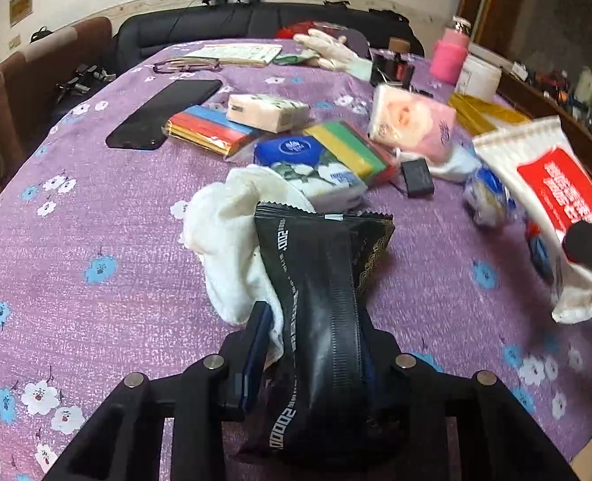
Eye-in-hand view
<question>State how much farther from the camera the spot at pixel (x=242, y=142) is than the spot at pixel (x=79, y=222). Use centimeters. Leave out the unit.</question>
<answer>5.8</answer>
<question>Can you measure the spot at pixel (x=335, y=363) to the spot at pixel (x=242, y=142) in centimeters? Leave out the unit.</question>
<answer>18.9</answer>
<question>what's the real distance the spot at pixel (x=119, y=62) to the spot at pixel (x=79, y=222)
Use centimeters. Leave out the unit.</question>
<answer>160.1</answer>
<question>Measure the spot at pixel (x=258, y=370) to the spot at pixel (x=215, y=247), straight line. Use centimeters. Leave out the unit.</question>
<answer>6.5</answer>
